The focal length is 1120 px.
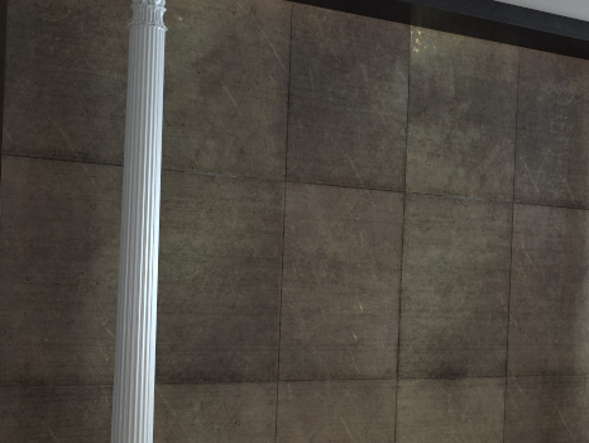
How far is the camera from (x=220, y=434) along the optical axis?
216 inches

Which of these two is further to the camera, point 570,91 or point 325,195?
point 570,91

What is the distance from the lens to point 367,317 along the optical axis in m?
5.90

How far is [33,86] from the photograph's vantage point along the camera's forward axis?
513 centimetres

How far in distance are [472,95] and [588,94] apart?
0.88m

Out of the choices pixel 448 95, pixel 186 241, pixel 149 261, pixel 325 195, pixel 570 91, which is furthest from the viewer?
pixel 570 91

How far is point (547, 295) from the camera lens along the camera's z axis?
6497 millimetres

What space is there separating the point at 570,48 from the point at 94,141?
2780mm

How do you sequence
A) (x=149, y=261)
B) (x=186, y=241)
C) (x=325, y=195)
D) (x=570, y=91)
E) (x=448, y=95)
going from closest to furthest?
(x=149, y=261)
(x=186, y=241)
(x=325, y=195)
(x=448, y=95)
(x=570, y=91)

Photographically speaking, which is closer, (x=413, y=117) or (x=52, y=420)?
(x=52, y=420)

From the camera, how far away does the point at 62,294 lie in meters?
5.16

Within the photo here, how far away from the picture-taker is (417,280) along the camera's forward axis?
19.9 feet

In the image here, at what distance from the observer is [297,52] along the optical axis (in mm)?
5747

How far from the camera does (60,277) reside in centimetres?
516

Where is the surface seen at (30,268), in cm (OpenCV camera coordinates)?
(-115, 21, 510)

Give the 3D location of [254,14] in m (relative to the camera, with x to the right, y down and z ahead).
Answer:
(-0.19, -1.01, 5.64)

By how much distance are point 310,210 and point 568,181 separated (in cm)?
176

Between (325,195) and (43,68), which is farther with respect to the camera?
(325,195)

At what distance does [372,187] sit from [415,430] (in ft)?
4.40

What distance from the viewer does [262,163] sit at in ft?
18.5

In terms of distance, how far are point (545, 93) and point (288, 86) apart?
66.6 inches

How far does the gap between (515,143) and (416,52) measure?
0.82 m

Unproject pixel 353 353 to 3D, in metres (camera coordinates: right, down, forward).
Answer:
(0.31, 0.69, 5.86)
